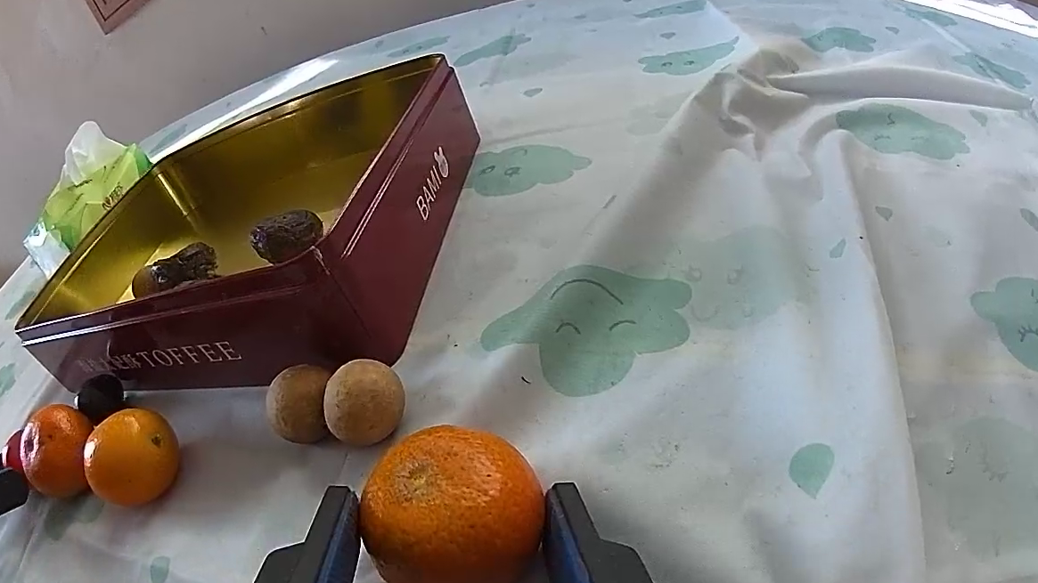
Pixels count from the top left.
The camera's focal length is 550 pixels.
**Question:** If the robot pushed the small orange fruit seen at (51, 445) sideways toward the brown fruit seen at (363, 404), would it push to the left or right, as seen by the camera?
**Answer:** Right.

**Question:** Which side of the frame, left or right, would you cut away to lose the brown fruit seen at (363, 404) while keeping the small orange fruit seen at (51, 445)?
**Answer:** Right.

